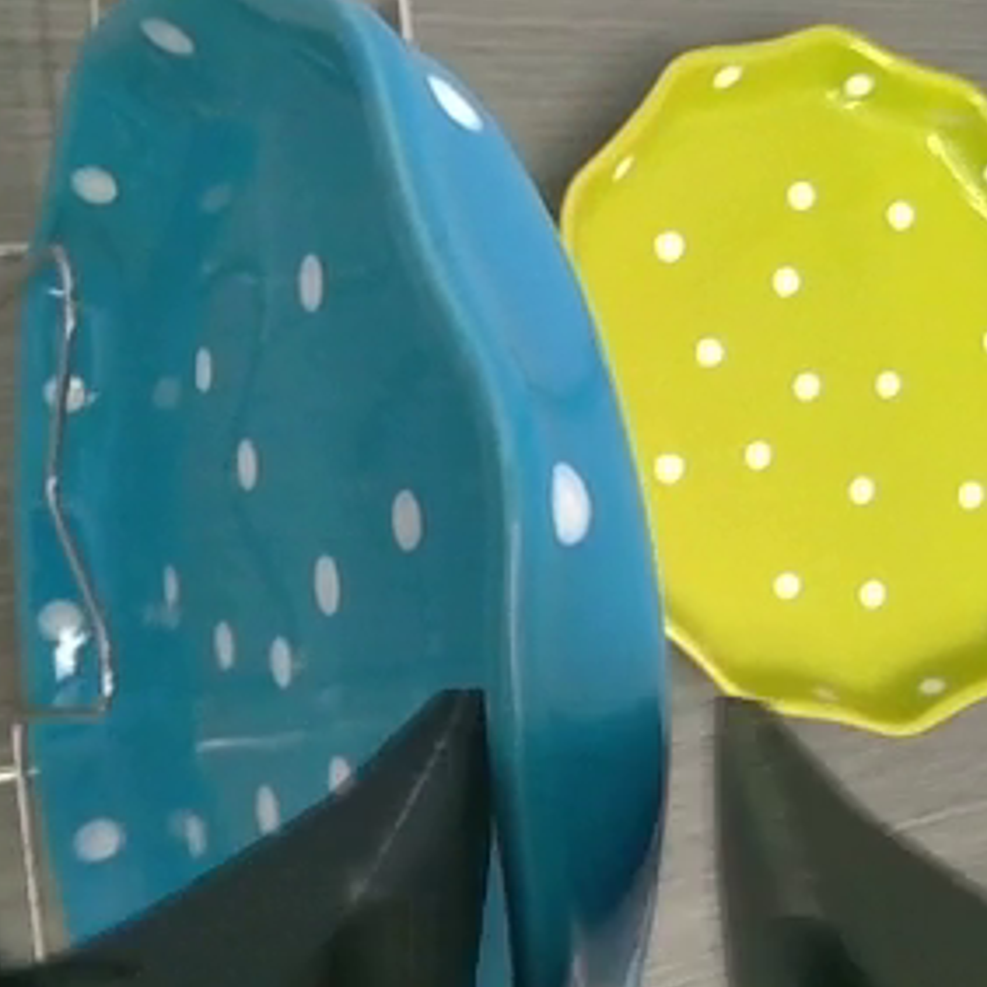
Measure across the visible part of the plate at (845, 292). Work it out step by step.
Actual size ≈ 19.2 cm
Edge pixels: (773, 38), (954, 711)
Apparent size = √((954 - 773)² + (711 - 38)²) = 697 px
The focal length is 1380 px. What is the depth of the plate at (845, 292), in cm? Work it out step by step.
Depth = focal length · actual size / apparent size = 1380 · 19.2 / 697 = 38.0 cm
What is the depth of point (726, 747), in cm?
12.4
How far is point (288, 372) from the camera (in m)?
0.211
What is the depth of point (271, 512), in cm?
22.1
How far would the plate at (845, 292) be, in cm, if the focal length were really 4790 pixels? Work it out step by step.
Depth = focal length · actual size / apparent size = 4790 · 19.2 / 697 = 131.9 cm
